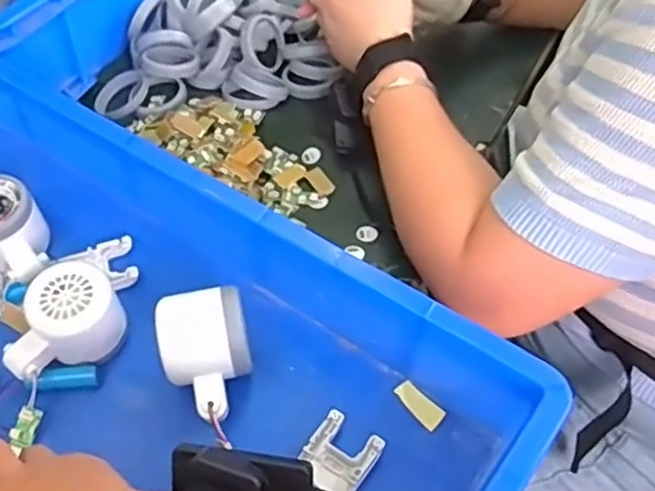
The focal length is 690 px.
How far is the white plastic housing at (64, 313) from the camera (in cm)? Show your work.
Opposite edges: (8, 344), (120, 343)
Real size ≈ 7.6 cm
Apparent size = √((120 − 8)² + (344 − 343)²) = 112 px
Depth = focal length × real size / apparent size = 690 × 7.6 / 112 = 46.8 cm
